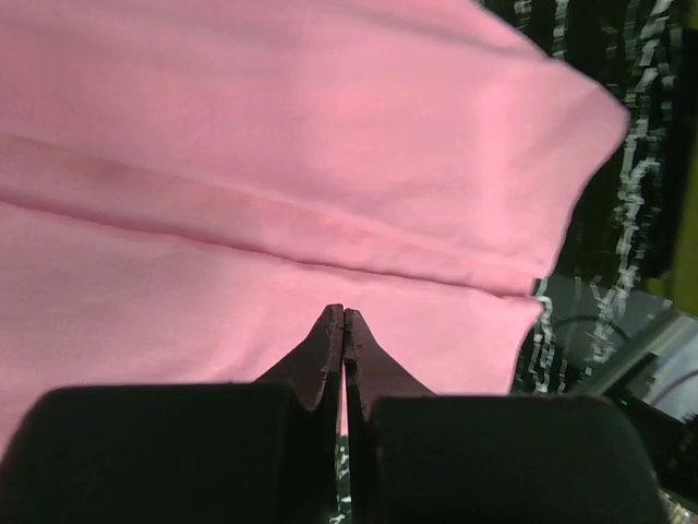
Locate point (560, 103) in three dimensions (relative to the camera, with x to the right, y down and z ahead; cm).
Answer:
(13.0, -10.1, 26.1)

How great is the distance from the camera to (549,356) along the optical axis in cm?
37.5

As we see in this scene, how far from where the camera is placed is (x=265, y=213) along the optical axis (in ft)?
0.571

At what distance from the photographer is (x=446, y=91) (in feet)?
0.695

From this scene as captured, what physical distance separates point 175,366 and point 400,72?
16.1 cm

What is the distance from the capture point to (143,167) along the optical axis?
0.143 m

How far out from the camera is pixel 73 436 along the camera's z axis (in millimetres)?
32

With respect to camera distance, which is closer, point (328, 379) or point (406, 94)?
point (328, 379)

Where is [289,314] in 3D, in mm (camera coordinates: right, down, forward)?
(-28, 23, 198)

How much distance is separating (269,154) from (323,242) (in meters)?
0.048

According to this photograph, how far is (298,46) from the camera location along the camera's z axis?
0.163 m

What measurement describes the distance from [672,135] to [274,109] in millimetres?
382

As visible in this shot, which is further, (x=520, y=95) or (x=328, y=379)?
(x=520, y=95)

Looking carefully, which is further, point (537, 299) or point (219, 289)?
point (537, 299)

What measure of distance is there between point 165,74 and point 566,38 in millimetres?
236

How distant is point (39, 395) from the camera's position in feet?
0.486

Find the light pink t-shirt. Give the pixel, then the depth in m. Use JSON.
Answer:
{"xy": [273, 142], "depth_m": 0.166}

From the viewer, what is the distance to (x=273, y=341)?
0.651 ft
